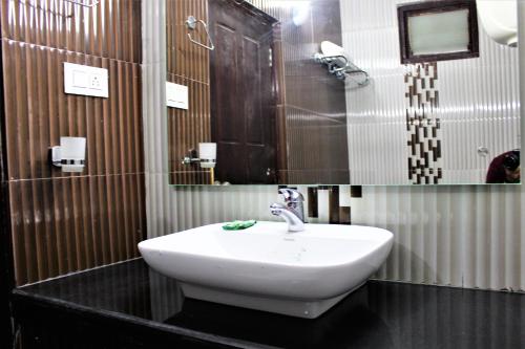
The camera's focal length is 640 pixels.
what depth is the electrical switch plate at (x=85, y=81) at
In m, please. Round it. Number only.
1.69
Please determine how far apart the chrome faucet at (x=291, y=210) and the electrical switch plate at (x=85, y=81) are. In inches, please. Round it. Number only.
26
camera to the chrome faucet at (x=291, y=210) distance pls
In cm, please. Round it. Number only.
152
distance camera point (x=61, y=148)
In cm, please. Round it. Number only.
159
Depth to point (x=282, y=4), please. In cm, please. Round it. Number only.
163
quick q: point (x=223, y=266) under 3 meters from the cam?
yep
